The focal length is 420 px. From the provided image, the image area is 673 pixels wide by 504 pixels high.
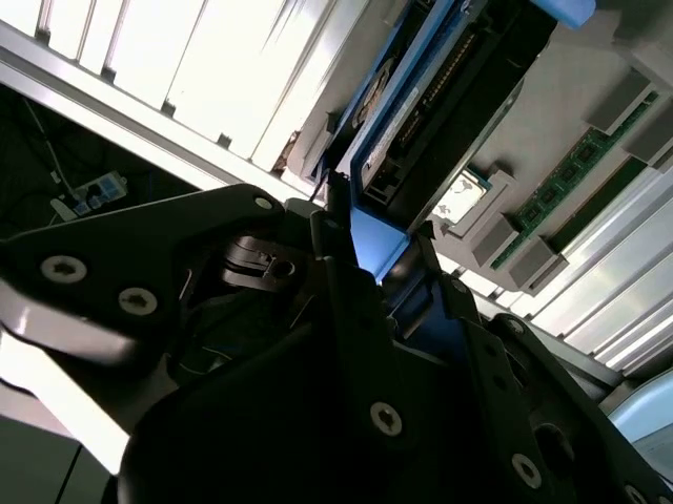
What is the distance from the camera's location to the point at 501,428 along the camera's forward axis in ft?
0.240

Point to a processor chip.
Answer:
(464, 197)

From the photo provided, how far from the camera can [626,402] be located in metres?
0.353

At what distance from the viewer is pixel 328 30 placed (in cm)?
23.9

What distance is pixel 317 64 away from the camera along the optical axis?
249 mm

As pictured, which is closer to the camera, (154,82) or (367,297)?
(367,297)

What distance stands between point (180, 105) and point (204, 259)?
0.659ft

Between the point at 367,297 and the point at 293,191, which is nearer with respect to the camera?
the point at 367,297

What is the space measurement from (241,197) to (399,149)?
48mm

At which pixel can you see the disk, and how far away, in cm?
[442,104], 11.5 cm

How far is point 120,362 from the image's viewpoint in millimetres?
64

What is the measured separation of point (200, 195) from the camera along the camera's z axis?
10.0cm

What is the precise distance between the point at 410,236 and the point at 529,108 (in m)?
0.173

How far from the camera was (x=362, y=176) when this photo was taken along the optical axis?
0.133 metres

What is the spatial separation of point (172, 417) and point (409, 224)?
89 mm

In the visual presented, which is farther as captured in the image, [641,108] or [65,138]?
[65,138]

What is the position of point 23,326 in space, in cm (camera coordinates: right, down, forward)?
(-4.6, 1.1, 6.1)

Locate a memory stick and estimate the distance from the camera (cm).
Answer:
(574,177), 25.1 cm

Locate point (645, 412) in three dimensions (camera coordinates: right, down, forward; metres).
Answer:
(0.264, 0.138, 0.350)

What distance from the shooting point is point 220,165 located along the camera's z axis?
0.283 meters
